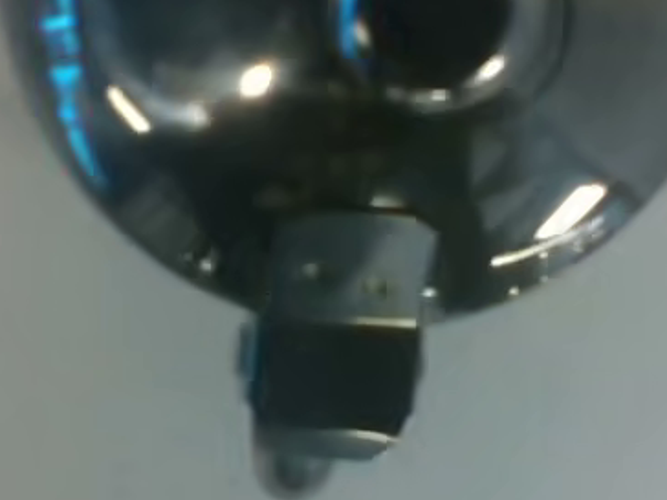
Figure out the depth difference between the spot at (206, 363) and the closer spot at (372, 383)
a: 0.177 m b: 0.103 m c: 0.035 m d: 0.060 m
b
Depth reading at the spot at (228, 477)?
a: 0.442 m b: 0.221 m
b
is the spot at (90, 398) closer than 0.32 m to the camera
a: No b: Yes
b
How much farther from the viewer is the spot at (462, 418) than the spot at (6, 156)?
a: 0.019 m b: 0.035 m
b
From this vantage point, how far off is the spot at (655, 314)?
a: 0.120 m b: 0.229 m c: 0.063 m
b
